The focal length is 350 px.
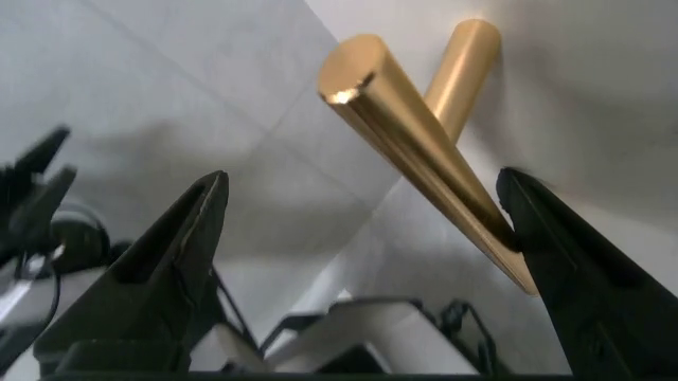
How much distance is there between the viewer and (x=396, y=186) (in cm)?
85.8

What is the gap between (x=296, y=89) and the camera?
0.57m

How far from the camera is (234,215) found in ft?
2.24

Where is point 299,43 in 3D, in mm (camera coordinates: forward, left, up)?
(521, 59, 219)

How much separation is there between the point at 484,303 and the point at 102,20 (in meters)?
0.75

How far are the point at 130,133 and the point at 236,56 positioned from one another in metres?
0.19

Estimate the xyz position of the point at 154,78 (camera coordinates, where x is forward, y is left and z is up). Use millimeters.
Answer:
(473, 252, 152)

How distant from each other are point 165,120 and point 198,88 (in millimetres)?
70

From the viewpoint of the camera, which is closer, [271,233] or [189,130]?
[189,130]

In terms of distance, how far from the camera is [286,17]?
489 mm

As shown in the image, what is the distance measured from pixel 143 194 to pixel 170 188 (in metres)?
0.04

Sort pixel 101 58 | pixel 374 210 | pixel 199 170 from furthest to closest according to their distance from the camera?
pixel 374 210
pixel 199 170
pixel 101 58

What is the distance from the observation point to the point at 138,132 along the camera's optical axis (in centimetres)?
50.9

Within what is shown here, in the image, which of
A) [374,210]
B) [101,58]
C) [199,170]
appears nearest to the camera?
[101,58]

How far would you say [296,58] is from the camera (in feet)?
1.75

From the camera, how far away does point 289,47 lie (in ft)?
1.70

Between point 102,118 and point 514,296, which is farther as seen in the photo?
point 514,296

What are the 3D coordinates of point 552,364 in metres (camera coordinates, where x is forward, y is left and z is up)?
(0.565, -0.350, -0.286)

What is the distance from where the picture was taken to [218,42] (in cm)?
47.5

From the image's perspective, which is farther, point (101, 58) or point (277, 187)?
point (277, 187)

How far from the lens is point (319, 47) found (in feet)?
1.77

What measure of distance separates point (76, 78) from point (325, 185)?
0.45 metres

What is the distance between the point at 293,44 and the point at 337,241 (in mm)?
490
